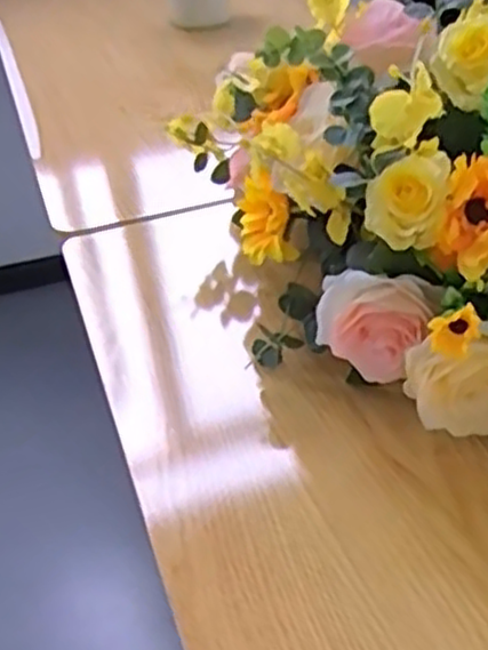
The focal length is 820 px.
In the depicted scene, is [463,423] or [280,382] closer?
[463,423]

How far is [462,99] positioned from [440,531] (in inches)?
11.07

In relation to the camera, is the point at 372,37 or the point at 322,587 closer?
the point at 322,587

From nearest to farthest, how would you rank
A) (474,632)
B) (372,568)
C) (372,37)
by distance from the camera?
(474,632) < (372,568) < (372,37)

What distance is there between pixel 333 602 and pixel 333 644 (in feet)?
0.087

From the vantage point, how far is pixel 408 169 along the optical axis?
0.492 metres

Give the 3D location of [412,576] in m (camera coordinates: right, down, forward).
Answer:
(0.096, 0.144, 0.460)

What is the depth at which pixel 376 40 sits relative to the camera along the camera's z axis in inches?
22.65

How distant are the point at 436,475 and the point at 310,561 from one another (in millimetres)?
106

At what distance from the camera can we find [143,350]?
222.3 centimetres

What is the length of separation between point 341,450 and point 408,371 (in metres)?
0.087

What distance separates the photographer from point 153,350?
7.299 ft

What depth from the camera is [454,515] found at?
0.495 m

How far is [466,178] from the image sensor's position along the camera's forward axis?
0.478m

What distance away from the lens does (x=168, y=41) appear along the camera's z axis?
148.7 centimetres

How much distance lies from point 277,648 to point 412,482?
0.148m

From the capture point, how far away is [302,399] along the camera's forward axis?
0.617 metres

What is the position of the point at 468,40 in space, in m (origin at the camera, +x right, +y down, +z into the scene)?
(0.147, -0.186, 0.536)

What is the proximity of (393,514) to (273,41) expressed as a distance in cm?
29.1

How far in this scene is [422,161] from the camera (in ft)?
1.612

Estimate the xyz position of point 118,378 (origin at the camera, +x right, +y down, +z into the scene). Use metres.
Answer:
(-0.328, 0.144, 2.205)

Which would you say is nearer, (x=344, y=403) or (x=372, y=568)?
(x=372, y=568)

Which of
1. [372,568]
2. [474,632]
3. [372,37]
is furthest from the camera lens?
[372,37]
